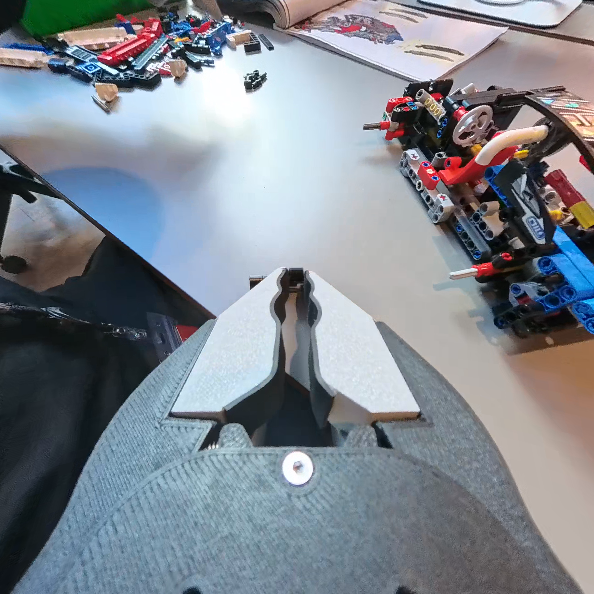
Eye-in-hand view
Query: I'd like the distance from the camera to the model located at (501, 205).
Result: Roughly 14.8cm
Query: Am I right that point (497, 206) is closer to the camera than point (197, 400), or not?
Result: Nope
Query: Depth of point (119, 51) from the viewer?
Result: Roughly 31.1cm
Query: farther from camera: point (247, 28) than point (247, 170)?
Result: Yep
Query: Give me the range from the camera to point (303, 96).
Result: Roughly 26.2cm
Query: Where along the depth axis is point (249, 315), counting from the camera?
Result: Roughly 9.8cm
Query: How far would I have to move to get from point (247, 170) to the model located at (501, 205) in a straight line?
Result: Roughly 18.1cm
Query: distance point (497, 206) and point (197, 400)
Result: Roughly 18.5cm
